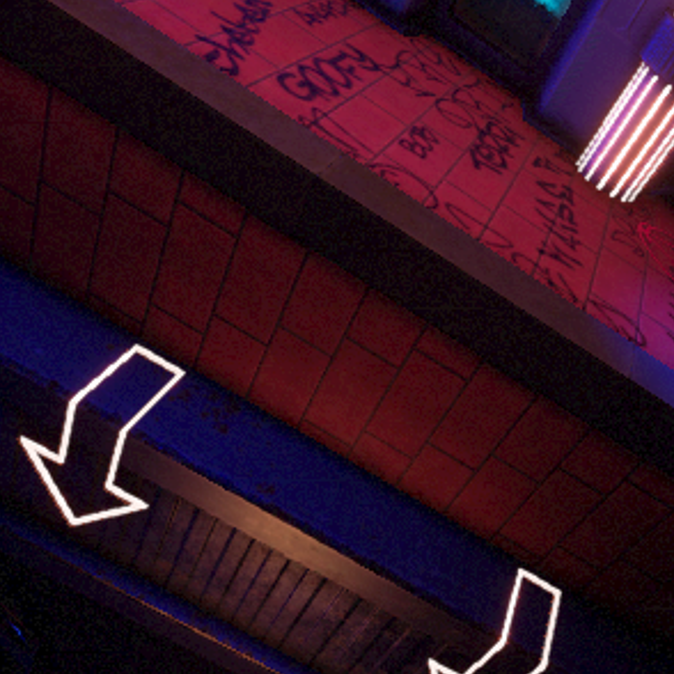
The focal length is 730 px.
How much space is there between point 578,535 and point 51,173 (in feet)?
16.5

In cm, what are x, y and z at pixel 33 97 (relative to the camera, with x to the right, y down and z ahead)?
(-200, -156, 597)

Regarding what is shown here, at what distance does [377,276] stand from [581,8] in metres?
4.74

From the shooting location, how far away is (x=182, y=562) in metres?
7.00

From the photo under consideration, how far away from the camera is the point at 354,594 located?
249 inches

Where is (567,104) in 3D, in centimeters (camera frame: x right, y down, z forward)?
(252, -244, 810)

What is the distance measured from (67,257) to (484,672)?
5.00 meters

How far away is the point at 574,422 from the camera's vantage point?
215 inches

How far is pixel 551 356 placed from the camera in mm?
5057

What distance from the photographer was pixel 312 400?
20.9 feet

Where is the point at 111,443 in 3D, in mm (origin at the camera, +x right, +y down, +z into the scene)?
(-1701, 887, 6094)

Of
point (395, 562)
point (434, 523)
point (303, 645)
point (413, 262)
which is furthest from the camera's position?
point (303, 645)

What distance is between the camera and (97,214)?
20.6 ft

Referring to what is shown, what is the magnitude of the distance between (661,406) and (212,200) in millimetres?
3546

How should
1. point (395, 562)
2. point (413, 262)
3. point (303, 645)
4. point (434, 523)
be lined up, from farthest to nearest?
point (303, 645)
point (434, 523)
point (395, 562)
point (413, 262)

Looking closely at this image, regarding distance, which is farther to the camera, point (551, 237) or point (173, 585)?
point (173, 585)

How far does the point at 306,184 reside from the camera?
520 centimetres

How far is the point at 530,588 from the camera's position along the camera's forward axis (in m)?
6.16

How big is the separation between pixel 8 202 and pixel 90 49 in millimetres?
1730

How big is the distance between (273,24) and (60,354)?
3.33m

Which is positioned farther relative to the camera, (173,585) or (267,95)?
(173,585)

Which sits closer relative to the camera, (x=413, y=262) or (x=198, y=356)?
(x=413, y=262)

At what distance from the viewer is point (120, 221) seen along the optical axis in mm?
6216
